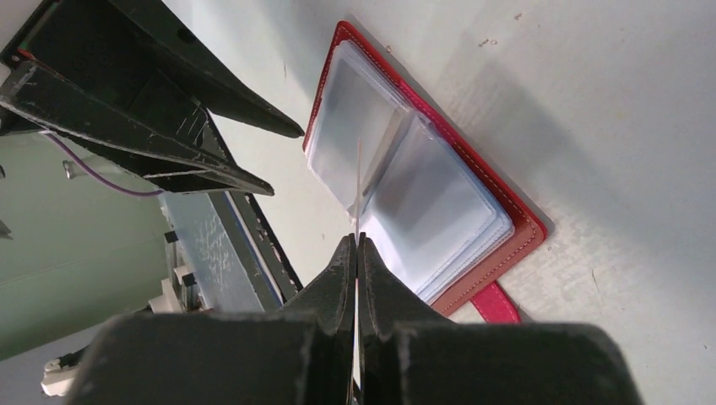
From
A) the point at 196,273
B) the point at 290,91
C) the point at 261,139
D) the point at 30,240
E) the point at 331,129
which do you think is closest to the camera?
the point at 331,129

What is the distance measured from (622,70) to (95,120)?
0.712 feet

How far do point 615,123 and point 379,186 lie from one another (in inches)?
4.65

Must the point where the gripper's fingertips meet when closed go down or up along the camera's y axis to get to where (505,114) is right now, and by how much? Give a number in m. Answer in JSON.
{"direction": "up", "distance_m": 0.053}

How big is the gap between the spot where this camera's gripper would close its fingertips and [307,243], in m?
0.187

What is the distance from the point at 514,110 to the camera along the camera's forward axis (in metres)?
0.146

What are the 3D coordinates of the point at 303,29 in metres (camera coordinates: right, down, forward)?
(-0.039, -0.117, 0.244)

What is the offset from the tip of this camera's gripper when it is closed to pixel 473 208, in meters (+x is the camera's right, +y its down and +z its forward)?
(0.052, -0.014, 0.014)

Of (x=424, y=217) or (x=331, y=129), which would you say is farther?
(x=331, y=129)

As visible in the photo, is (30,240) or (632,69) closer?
(632,69)

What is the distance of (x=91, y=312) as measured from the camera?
1782 millimetres

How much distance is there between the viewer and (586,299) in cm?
14.3

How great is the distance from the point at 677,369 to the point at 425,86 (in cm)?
14.9

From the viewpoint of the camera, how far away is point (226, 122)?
1.343ft

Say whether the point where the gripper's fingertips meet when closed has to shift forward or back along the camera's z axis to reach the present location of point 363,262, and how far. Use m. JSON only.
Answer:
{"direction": "back", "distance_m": 0.040}

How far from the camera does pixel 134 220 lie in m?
1.504

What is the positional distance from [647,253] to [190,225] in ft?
2.385

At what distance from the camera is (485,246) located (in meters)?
0.162

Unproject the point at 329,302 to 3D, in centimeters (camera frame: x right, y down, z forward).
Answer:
(-0.7, 2.2, 8.1)

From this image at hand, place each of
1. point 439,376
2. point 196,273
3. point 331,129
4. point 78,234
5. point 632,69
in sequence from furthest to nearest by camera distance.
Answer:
point 78,234 > point 196,273 > point 331,129 > point 632,69 > point 439,376

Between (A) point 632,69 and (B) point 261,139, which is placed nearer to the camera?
(A) point 632,69

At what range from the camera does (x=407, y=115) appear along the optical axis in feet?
0.595

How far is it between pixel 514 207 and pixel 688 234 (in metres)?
0.056

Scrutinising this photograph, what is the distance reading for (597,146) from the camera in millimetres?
126

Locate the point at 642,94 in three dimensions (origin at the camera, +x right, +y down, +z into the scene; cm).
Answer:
(8.8, -3.4, 11.2)

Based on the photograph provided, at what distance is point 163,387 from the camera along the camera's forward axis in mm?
30

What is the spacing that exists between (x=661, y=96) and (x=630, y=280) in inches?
2.50
